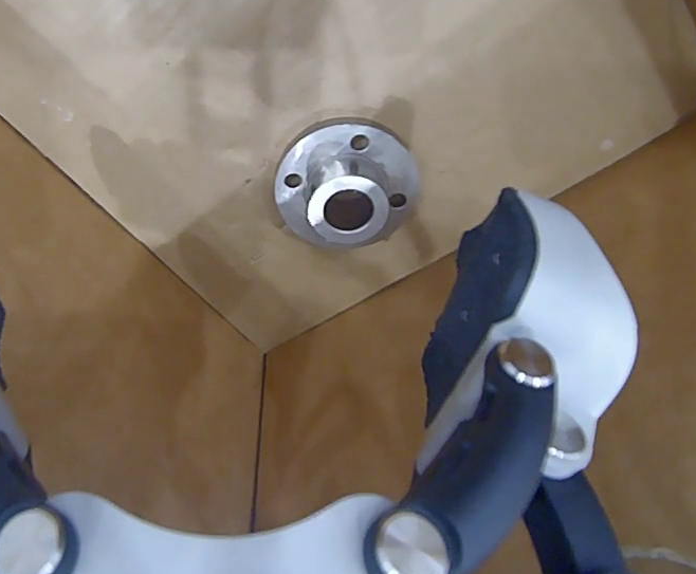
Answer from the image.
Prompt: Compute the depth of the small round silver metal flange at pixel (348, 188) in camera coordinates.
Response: Maybe 18 centimetres.

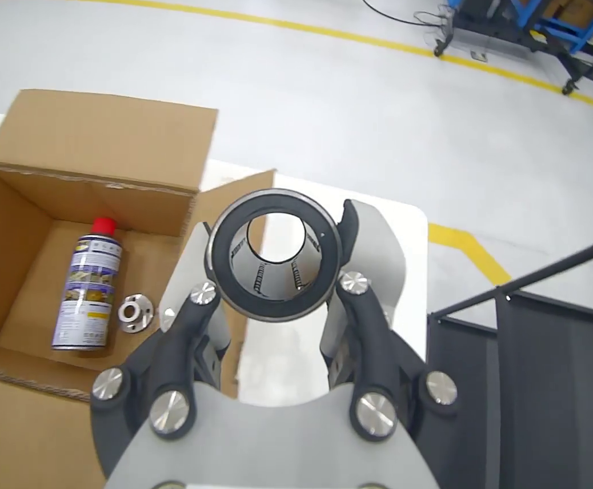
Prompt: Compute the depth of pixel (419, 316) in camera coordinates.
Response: Maybe 46 centimetres.

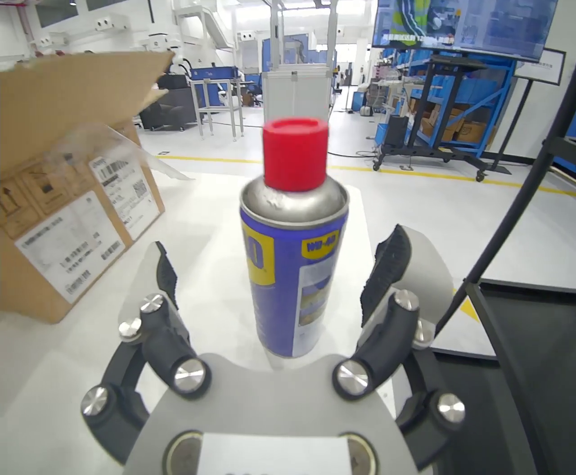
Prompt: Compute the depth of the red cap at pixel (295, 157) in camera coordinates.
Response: Maybe 9 centimetres.

